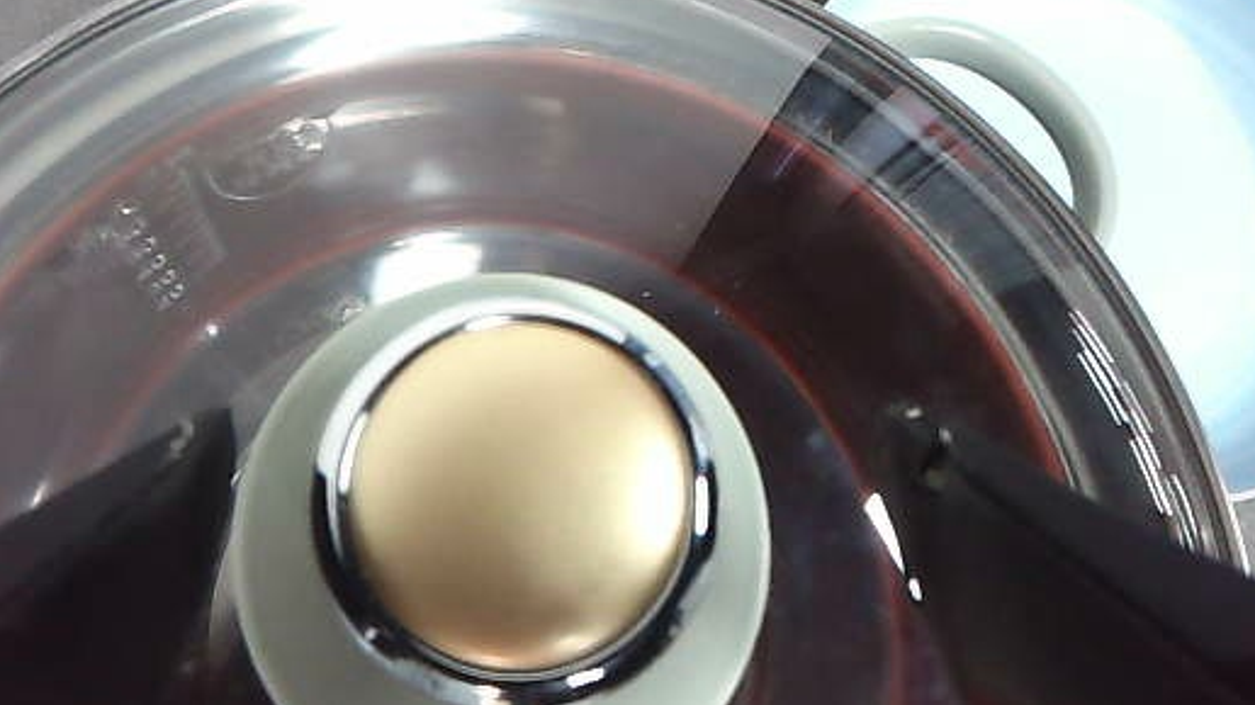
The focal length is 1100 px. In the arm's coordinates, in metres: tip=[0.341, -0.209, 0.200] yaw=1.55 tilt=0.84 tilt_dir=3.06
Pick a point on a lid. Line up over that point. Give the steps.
Lid: at (239, 195)
Spot straight below the gripper: (557, 438)
Error right in the picture ≈ -0.060 m
Error up in the picture ≈ 0.070 m
Picture right, in the arm's axes = (cos(yaw), sin(yaw)) = (cos(1.55), sin(1.55)) = (0.021, 1.000)
Picture up, in the arm's axes = (-sin(yaw), cos(yaw)) = (-1.000, 0.021)
Move = error right × picture right + error up × picture up = -0.060 × (0.021, 1.000) + 0.070 × (-1.000, 0.021) = (-0.071, -0.059) m
New position = tip + move = (0.341, -0.209) + (-0.071, -0.059) = (0.270, -0.268) m
Distance to move = √((-0.071)² + (-0.059)²) = 0.092 m
Lined up before moving (within 0.02 m)? 0.092 ≥ 0.02, so no
